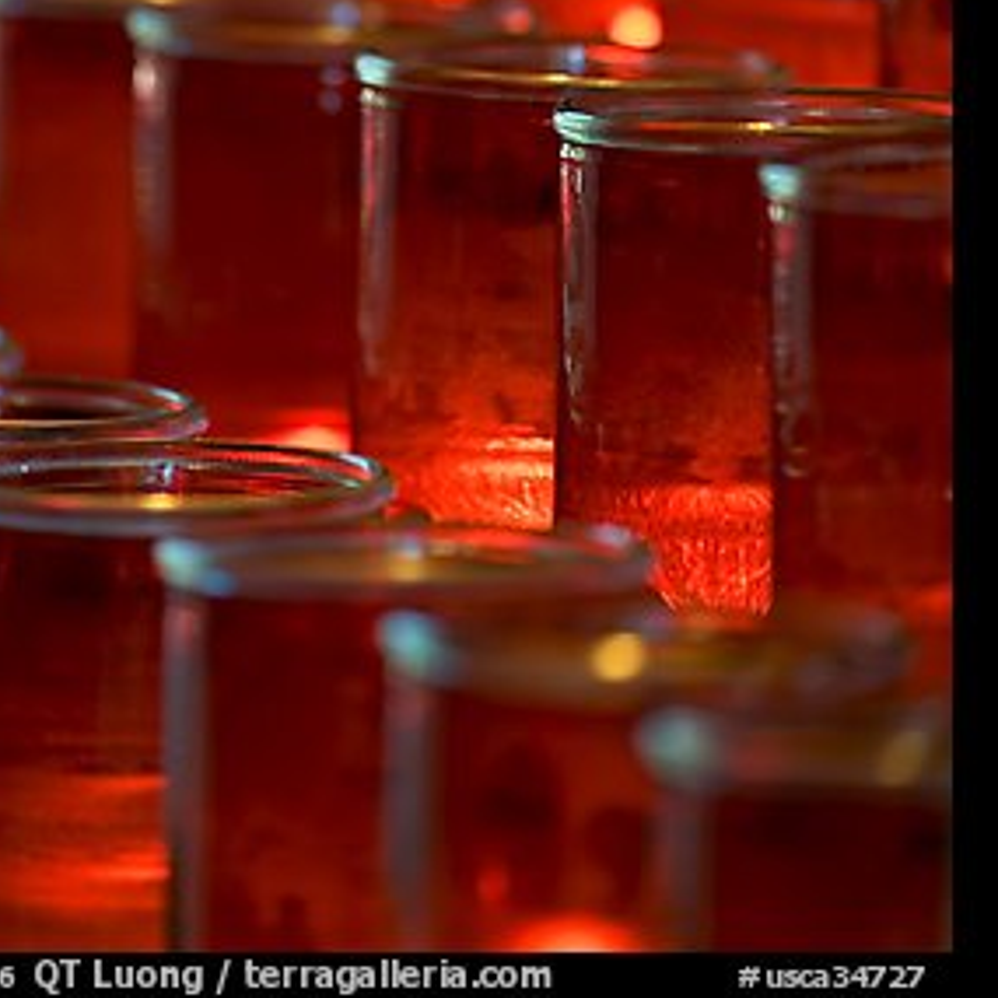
quick q: the glass candle holder rim at <660, 656> under 1000 millimetres from the cam? Write 1 for yes and 0 for no.
1
Give me the depth of the spot at pixel <327, 47>. Report lengths in millimetres.
~1087 millimetres.
I'd like to know the distance between the glass candle holder rim at <660, 656> and the spot at pixel <569, 705>. Report lengths in millimetres.
~14 millimetres.
Which one is more distant from the lens: the spot at pixel <569, 705> or the spot at pixel <428, 274>?
The spot at pixel <428, 274>.
What distance separates the spot at pixel <891, 204> from the camera? Report lengths in millimetres.
~883 millimetres.
Between the spot at pixel <891, 204> and the spot at pixel <327, 47>, what's the distance? Report lengths in millimetres.
~222 millimetres.
